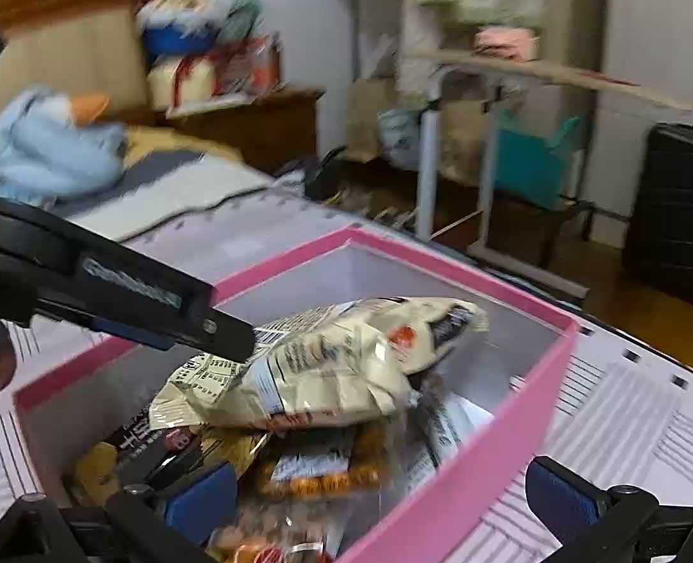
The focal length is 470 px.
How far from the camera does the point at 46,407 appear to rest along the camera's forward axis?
245 mm

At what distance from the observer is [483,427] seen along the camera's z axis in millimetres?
200

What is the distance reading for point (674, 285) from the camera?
1266mm

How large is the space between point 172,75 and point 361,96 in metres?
0.813

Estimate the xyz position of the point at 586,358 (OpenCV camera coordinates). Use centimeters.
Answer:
(22.4, 6.6, 39.9)

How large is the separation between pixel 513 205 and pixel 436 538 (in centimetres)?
137.0

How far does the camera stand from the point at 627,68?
125.6 cm

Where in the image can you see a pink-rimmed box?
(483,456)

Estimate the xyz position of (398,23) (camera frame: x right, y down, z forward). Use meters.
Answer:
(0.191, -1.073, 1.736)

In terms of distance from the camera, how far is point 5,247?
104 millimetres

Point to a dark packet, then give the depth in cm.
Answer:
[159,443], 25.5 cm

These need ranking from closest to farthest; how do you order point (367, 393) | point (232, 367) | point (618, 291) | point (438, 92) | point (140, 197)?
point (367, 393) → point (232, 367) → point (140, 197) → point (438, 92) → point (618, 291)

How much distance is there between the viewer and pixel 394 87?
1.687m

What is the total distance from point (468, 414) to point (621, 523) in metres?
0.290

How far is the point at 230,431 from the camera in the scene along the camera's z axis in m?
0.241

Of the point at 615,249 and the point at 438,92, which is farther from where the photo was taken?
the point at 615,249

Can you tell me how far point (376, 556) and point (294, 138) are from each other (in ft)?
4.367

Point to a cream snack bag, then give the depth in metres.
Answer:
[337,374], 0.209 metres

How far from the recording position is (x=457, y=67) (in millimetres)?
915

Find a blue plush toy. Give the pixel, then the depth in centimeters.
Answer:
(51, 145), 80.9 centimeters

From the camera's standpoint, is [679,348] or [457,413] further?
[679,348]
